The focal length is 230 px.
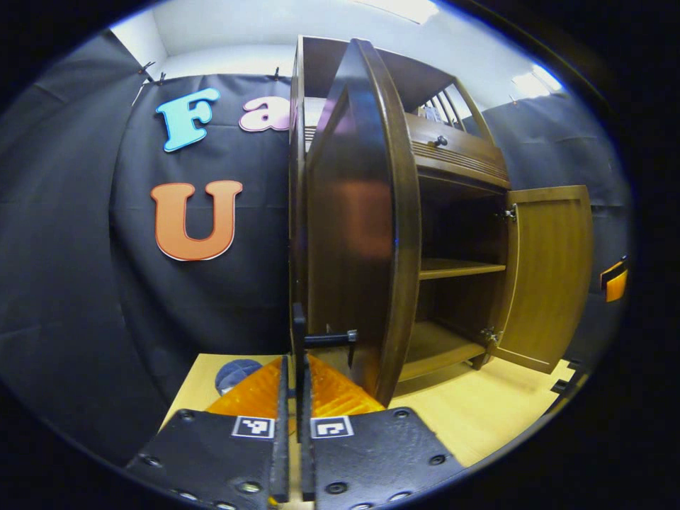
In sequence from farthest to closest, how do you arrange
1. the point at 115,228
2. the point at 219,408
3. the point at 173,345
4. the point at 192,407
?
the point at 173,345, the point at 115,228, the point at 192,407, the point at 219,408

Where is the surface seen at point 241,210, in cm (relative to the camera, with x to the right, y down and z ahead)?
(-30.9, -16.3, 65.7)

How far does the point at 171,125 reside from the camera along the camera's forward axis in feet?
1.666

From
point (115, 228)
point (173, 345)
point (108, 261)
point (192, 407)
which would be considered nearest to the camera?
point (192, 407)

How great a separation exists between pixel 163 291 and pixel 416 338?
32.57 inches

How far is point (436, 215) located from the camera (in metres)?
0.765

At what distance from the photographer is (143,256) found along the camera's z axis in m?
0.510

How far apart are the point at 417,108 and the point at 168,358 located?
1.325 meters

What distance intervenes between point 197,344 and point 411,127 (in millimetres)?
925

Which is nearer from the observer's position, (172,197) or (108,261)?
(108,261)

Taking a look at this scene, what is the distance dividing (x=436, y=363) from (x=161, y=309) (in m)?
0.843

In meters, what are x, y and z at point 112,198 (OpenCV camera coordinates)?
(-0.706, -0.217, 0.424)

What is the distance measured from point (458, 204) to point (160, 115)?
3.669 ft

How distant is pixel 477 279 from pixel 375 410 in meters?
0.670

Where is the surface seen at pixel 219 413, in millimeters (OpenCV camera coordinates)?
(-43, 71, 58)

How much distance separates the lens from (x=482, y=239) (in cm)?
56.5

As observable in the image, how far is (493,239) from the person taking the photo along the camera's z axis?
52.3 cm

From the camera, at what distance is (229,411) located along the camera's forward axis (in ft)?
0.202

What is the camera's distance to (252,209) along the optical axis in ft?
2.205

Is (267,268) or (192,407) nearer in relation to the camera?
(192,407)

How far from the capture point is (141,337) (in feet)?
1.616

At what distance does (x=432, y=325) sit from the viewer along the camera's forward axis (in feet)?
2.475
